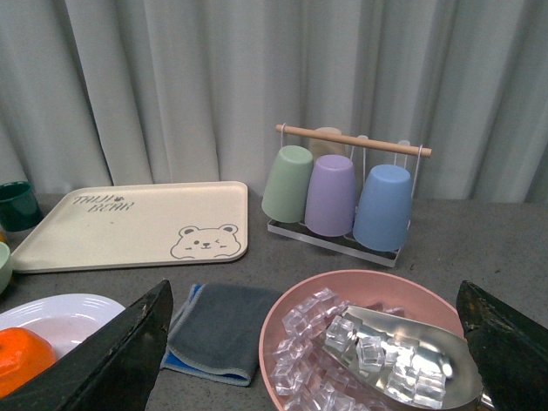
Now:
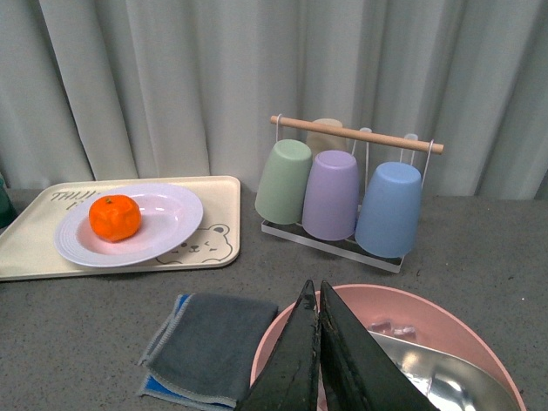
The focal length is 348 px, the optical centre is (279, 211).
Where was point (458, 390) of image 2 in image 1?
[438, 353]
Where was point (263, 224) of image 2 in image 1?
[269, 224]
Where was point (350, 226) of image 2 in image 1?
[348, 224]
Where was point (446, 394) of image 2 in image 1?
[427, 357]
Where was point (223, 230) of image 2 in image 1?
[232, 229]
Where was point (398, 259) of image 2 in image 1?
[393, 254]
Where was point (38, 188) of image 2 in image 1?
[61, 193]
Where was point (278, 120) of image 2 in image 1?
[282, 129]
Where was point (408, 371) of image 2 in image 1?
[396, 340]
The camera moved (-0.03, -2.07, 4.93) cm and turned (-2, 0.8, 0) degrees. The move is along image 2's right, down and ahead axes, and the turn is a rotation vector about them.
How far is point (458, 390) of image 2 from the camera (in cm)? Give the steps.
In image 1: (438, 353)
Lens distortion: small
Without the rotation = (438, 353) rotated by (2, -0.8, 0) degrees = (430, 338)
Parallax in y = 338 - 390 = -52 px
Pixels from centre = 338 - 211 = 127 px
Depth = (focal length * move down - pixels from centre * move ahead) / parallax = (348 * (-2.07) - 127 * 4.93) / (-52) = (-720.36 - 626.11) / (-52) = -1346.47 / (-52) = 25.9 cm
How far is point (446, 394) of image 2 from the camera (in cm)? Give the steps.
In image 1: (427, 357)
Lens distortion: small
Without the rotation = (427, 357) rotated by (2, -0.8, 0) degrees = (419, 342)
Parallax in y = 342 - 394 = -52 px
Pixels from centre = 342 - 211 = 131 px
Depth = (focal length * move down - pixels from centre * move ahead) / parallax = (348 * (-2.07) - 131 * 4.93) / (-52) = (-720.36 - 645.83) / (-52) = -1366.19 / (-52) = 26.3 cm
